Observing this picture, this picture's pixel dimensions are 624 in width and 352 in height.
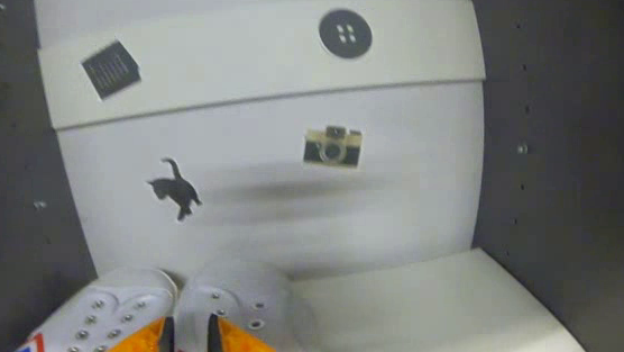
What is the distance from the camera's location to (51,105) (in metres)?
0.223

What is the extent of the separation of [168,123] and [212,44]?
7.3 centimetres

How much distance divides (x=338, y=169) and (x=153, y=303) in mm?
171

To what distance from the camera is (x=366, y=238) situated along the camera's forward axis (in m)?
0.301

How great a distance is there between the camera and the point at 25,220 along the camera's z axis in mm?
181

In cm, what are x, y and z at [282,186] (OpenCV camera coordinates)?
(-2.2, 0.9, 27.6)

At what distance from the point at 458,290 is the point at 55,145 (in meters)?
0.338

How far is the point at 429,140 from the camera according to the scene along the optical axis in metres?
0.284

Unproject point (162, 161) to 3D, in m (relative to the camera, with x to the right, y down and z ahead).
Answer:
(-0.110, -0.013, 0.255)

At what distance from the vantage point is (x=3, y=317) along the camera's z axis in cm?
14.1

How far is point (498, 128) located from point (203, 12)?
246 mm

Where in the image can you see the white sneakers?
[141,321]

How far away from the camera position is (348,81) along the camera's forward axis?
0.853 ft

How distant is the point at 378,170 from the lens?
0.933 ft

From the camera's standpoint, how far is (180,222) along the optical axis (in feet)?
0.890
